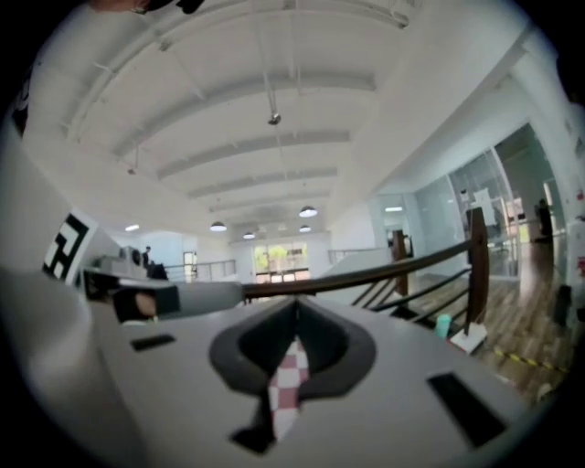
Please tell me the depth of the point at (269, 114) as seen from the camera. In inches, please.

Somewhere near 81.9in.

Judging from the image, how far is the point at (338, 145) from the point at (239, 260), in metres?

Somewhere around 5.738m.

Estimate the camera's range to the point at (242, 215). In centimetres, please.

I'd say 561.5cm.

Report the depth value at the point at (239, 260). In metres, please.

I'd say 5.818m.

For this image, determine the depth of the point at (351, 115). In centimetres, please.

The point at (351, 115) sits about 216.0cm away.

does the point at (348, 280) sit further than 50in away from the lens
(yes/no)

no

